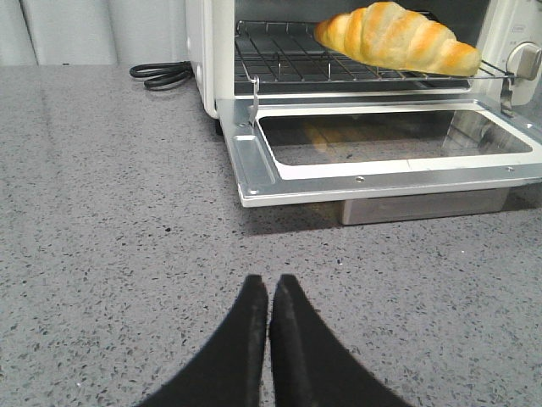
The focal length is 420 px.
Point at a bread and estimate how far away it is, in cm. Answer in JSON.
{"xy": [383, 34], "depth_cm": 36.7}
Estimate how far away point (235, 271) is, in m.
0.258
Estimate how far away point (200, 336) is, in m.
0.216
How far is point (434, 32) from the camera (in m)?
0.363
